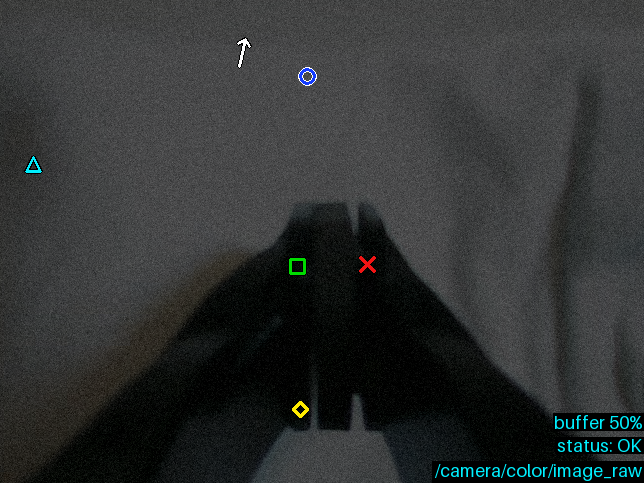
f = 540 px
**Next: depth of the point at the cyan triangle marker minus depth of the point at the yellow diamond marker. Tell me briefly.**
Close to 3.4 centimetres.

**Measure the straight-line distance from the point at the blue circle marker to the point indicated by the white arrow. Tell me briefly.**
approx 2.3 centimetres

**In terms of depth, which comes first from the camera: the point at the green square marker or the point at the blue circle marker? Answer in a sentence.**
I'd say the point at the green square marker.

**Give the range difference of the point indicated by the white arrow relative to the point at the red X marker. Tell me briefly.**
Looks like 7.6 centimetres.

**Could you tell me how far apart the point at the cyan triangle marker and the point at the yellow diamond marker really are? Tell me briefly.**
9.3 centimetres or so.

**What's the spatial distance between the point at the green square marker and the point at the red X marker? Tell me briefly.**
1.3 centimetres or so.

